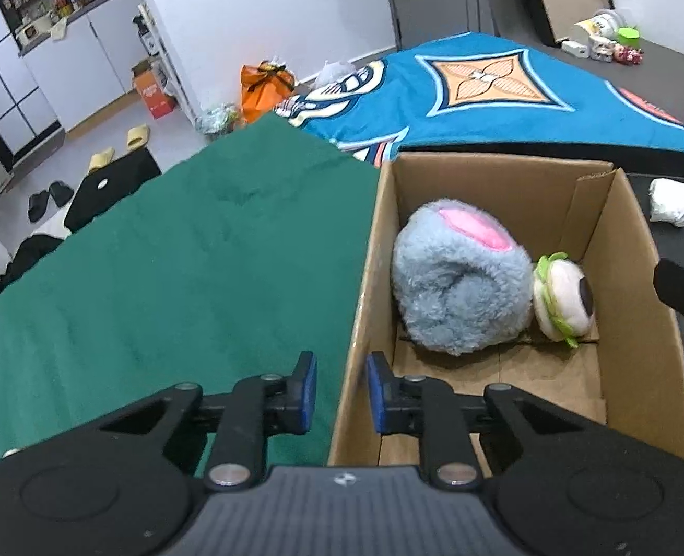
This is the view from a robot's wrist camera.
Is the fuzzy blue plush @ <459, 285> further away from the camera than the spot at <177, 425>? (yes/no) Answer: yes
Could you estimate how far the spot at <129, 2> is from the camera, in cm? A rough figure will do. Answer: about 159 centimeters
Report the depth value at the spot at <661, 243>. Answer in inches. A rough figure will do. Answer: about 10 inches
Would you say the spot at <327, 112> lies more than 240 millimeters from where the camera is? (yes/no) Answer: yes
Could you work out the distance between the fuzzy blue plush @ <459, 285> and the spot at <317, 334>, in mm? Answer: about 125 millimeters
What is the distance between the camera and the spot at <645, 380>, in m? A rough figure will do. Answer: about 0.15 meters
